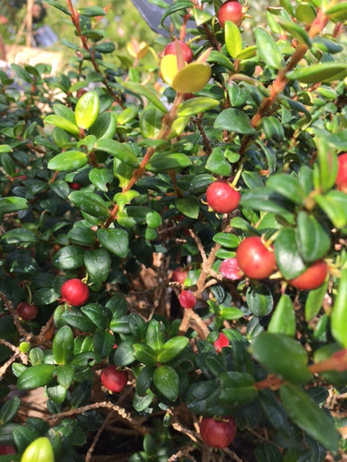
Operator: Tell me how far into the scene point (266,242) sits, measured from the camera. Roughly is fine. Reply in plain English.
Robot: 135 millimetres, roughly.
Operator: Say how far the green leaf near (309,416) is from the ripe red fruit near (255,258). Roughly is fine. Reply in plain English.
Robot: roughly 35 millimetres
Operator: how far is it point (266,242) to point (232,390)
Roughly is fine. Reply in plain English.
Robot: The distance is about 34 millimetres.
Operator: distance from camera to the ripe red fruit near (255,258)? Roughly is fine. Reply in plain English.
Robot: About 132 millimetres from the camera.
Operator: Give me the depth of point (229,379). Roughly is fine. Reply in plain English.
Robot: 135 millimetres or so.
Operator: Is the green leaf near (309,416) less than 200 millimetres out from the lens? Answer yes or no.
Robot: Yes
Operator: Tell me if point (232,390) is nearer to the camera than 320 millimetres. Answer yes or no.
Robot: Yes
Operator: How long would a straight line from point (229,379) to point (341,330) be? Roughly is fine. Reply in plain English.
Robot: Estimated: 33 millimetres.
